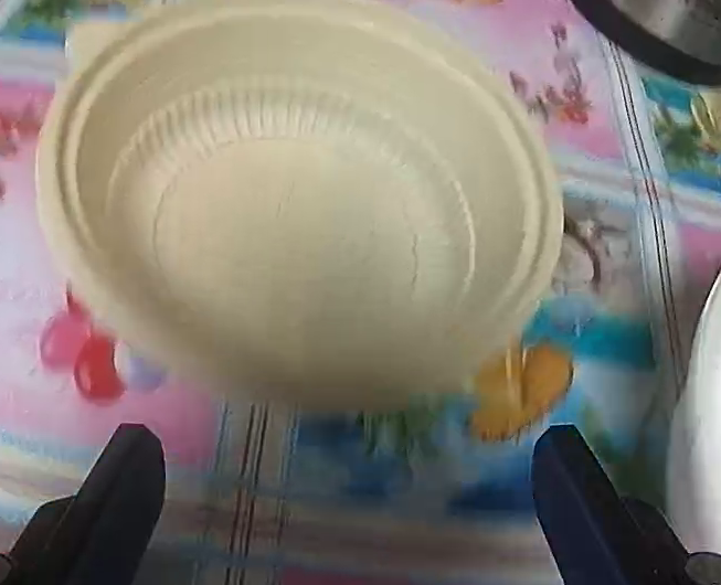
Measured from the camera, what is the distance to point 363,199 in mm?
227

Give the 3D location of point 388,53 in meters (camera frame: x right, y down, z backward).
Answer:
(0.009, -0.079, -0.216)

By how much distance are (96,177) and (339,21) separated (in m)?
0.094

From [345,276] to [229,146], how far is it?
6.2 centimetres

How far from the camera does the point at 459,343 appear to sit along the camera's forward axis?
0.158 meters

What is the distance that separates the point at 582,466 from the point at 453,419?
9.8 centimetres

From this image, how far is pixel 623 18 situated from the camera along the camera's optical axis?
302mm

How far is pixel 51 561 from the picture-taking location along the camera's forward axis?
0.247 ft

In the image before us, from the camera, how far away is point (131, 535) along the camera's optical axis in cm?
9.4

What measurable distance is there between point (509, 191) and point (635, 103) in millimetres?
142

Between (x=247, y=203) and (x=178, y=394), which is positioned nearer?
(x=178, y=394)

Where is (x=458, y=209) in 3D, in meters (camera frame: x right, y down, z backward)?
(0.032, -0.027, -0.219)

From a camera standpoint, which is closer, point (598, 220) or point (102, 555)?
point (102, 555)

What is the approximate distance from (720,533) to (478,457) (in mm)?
75

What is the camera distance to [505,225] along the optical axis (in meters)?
0.194

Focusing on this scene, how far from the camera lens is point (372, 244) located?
0.220 m

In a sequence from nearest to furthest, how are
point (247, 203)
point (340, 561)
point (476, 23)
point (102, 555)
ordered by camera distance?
point (102, 555)
point (340, 561)
point (247, 203)
point (476, 23)

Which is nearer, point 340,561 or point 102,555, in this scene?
point 102,555

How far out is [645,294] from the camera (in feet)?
0.780

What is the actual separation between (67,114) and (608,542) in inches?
6.25

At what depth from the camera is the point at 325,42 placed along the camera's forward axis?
0.707 ft

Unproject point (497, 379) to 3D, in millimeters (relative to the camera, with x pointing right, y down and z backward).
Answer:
(42, 27, -207)

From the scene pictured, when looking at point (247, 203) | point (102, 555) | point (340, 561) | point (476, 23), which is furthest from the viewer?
point (476, 23)
